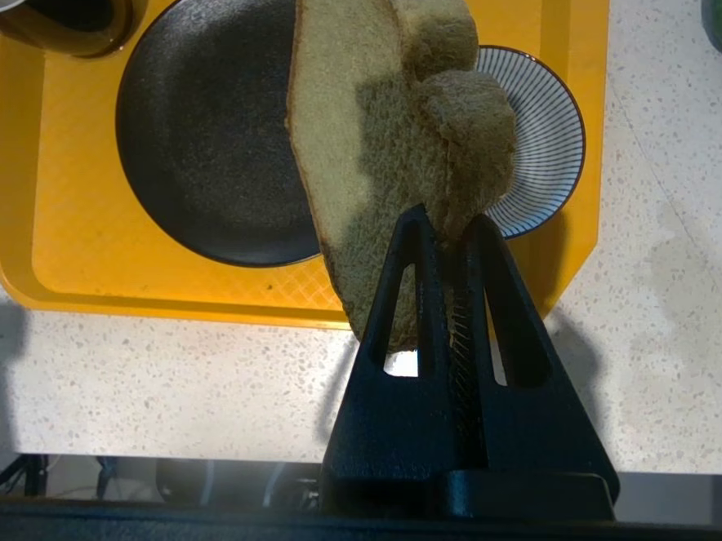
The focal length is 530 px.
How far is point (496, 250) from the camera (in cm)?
11.2
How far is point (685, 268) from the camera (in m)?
0.369
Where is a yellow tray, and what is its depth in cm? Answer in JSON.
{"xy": [80, 254], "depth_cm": 38.0}
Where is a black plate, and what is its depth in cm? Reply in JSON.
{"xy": [199, 113], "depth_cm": 36.9}
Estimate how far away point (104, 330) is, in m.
0.379
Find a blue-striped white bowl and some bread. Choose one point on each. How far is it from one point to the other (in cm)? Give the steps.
Blue-striped white bowl: pixel (551, 135), depth ~ 33.5 cm
Bread: pixel (399, 117), depth ~ 13.4 cm
Offset across the image ~ 10.6 cm
Depth offset = 33.5 - 13.4 = 20.1 cm
Total distance = sqrt(offset across the image**2 + depth offset**2) = sqrt(10.6**2 + 20.1**2) = 22.7 cm
